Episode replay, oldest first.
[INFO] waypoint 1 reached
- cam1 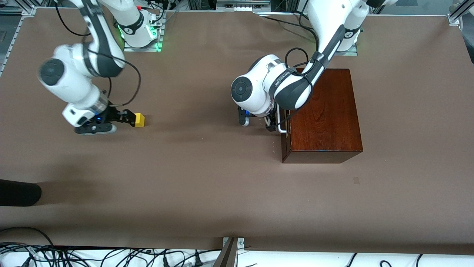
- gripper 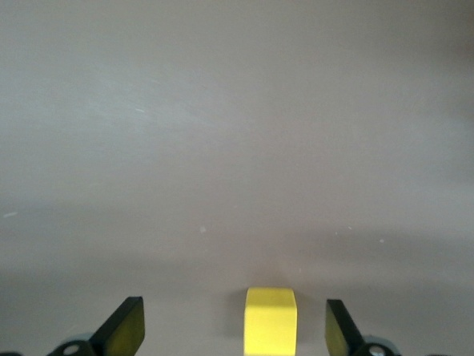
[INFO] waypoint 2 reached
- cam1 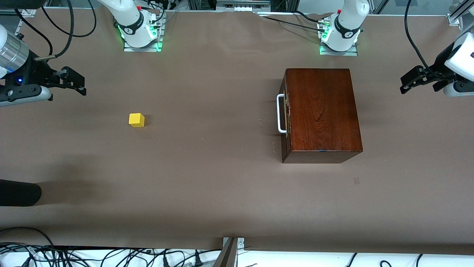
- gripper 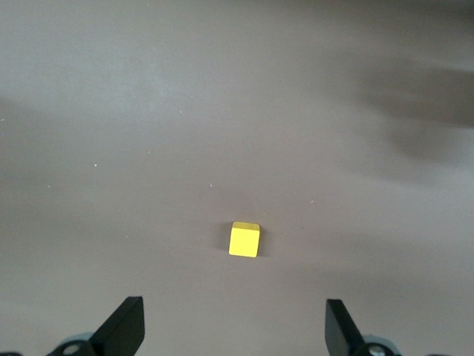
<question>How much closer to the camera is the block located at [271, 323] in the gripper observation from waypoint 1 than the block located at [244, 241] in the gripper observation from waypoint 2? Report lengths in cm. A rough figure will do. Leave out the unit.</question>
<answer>25</answer>
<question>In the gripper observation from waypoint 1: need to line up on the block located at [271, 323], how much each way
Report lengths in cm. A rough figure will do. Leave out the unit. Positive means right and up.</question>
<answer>[+2, -8]</answer>
